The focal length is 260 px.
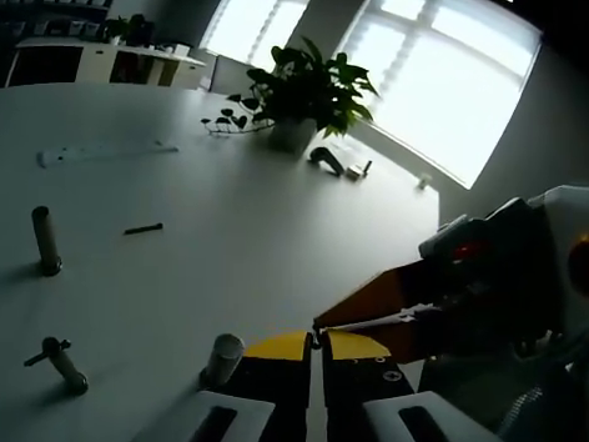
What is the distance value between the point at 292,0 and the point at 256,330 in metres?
3.621

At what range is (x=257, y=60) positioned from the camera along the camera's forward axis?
114.00 inches

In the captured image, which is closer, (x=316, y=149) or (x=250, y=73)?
(x=250, y=73)

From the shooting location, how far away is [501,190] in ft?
5.733

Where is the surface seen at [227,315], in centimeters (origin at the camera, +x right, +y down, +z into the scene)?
(-6.8, 9.5, 24.9)

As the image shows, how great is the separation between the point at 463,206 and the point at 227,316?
2.324 metres

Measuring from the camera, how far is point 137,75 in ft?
9.765

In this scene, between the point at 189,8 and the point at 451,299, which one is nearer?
the point at 451,299

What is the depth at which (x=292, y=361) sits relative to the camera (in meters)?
0.084

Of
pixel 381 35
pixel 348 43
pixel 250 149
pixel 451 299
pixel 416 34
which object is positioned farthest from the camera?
pixel 348 43

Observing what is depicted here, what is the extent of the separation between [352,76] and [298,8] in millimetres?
2790

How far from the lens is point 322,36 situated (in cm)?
225.8

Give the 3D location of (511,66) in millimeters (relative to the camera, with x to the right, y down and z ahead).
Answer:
(1926, -1391, 1452)

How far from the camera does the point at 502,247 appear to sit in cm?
10.2

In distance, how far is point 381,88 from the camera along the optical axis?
2.192m

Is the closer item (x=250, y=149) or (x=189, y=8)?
(x=250, y=149)

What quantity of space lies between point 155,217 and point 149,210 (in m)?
0.018

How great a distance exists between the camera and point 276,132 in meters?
0.809

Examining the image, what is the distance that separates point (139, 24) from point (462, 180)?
4.231 m

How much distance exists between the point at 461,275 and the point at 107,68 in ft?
9.921

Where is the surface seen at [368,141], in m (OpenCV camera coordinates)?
(0.695, -0.748, 2.339)

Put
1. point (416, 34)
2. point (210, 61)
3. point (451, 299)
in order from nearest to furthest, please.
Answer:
point (451, 299), point (416, 34), point (210, 61)

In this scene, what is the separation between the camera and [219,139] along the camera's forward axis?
2.129 ft
